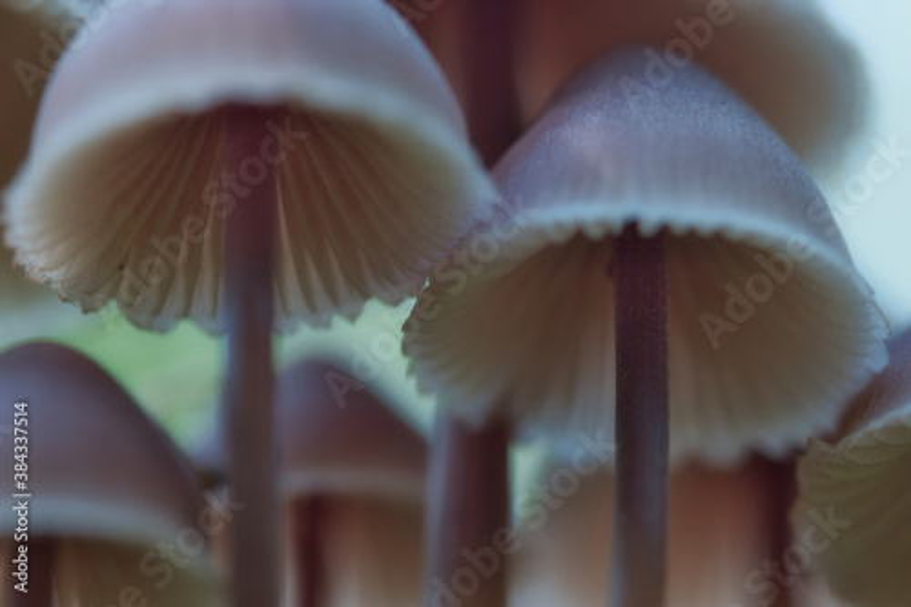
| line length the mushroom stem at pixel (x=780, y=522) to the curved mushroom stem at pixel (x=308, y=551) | 0.031m. |
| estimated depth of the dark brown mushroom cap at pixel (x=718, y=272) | 0.106m. |
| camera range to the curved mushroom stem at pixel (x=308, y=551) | 0.118m. |
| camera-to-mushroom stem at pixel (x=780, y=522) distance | 0.116m. |
